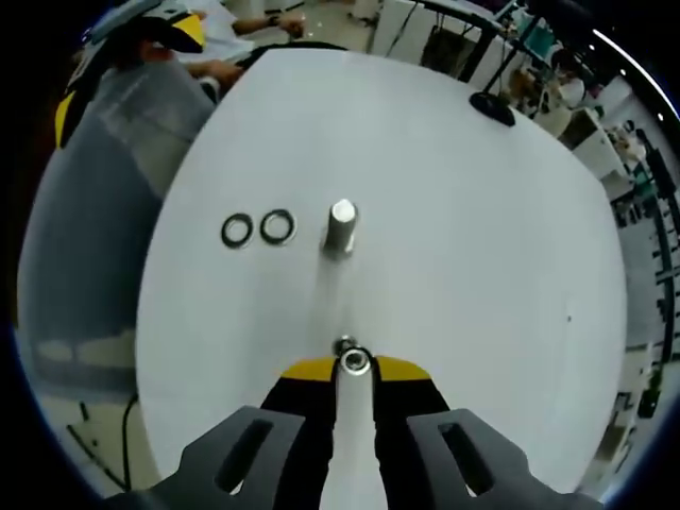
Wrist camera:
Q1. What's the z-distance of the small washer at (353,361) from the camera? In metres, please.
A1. approx. 0.124m

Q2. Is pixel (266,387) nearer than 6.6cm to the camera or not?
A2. nope

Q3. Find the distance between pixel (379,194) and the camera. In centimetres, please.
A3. approx. 22.0cm

